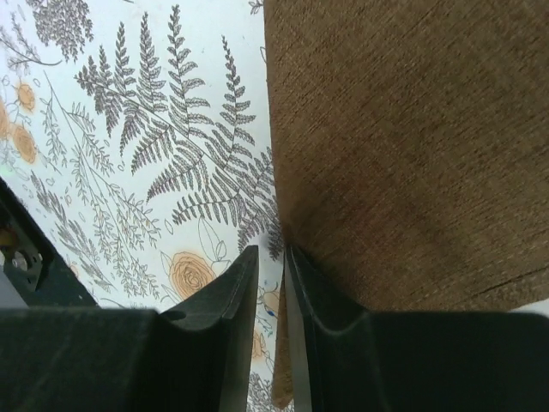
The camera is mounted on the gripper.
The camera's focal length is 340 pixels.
| the spot at (85,198) vs the spot at (250,112) closest | the spot at (250,112) |
| the spot at (158,254) vs the spot at (430,93) closest | the spot at (430,93) |
| the spot at (123,253) vs the spot at (195,15) closest | the spot at (195,15) |
